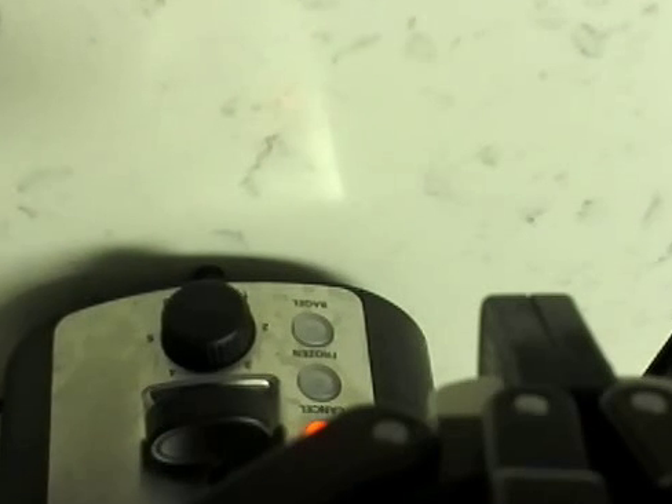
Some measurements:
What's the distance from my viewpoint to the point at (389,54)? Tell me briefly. Close to 0.291m.
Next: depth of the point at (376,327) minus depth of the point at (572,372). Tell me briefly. About 0.192m further away.
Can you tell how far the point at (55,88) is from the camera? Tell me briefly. Close to 0.287m.
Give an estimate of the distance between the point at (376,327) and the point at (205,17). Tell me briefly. About 0.117m apart.
